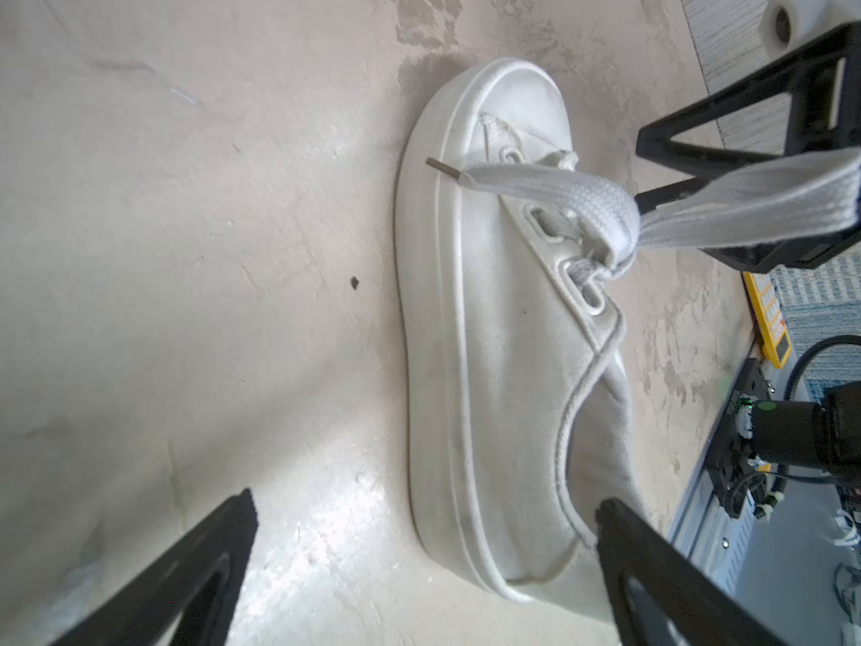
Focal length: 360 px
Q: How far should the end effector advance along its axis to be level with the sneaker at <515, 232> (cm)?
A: 8.8
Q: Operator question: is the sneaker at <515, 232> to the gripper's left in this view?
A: no
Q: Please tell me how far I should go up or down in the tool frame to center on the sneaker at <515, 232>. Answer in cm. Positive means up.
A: 4.8
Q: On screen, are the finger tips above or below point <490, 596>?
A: above
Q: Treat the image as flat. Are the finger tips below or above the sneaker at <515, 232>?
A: below
